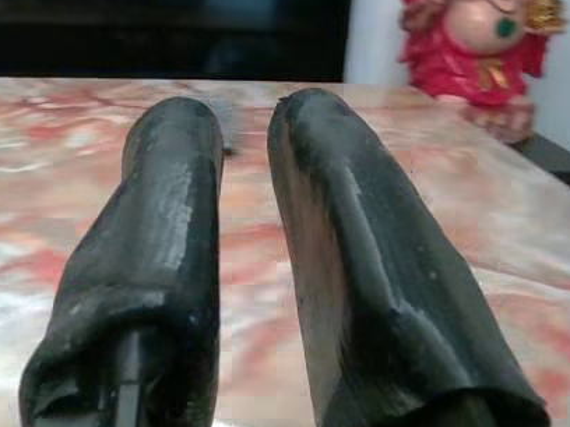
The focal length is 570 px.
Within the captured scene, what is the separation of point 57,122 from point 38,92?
0.482 ft

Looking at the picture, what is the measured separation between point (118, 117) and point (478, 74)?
2.464 feet

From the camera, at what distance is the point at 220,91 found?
0.785 metres

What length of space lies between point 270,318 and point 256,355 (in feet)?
0.108

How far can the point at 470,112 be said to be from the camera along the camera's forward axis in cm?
110.9

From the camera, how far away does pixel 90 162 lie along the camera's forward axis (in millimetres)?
520

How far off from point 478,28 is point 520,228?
714 millimetres

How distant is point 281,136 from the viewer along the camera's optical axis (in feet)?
0.305

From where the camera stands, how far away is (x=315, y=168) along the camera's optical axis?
0.078m

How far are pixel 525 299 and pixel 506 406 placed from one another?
1.106 feet

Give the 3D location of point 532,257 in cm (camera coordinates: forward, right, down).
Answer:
(43.3, 18.0, 3.2)

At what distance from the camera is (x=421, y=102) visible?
83.2 centimetres

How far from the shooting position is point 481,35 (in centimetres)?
107.8

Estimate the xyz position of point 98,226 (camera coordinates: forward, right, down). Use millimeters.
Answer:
(69, -23, 2)

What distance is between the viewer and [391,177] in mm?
76

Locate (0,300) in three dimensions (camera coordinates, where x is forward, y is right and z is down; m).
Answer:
(0.322, -0.169, 0.052)

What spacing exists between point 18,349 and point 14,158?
0.283 metres

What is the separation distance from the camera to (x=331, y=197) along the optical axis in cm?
7.2
